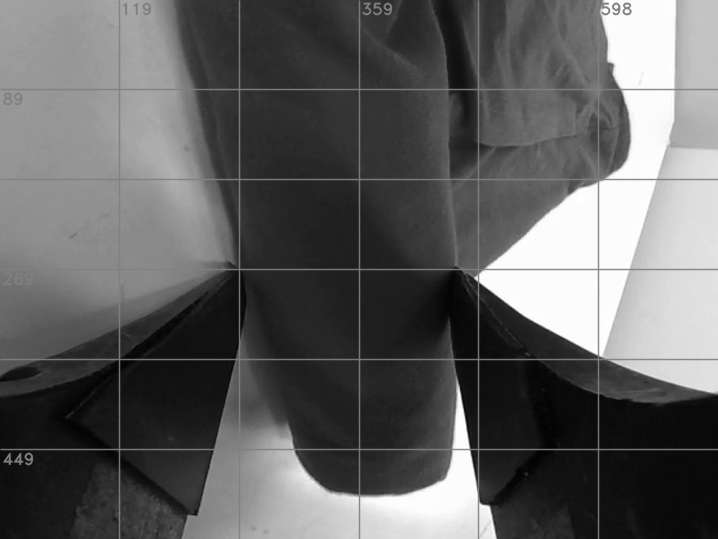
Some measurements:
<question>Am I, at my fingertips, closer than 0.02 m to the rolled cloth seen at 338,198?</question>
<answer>no</answer>
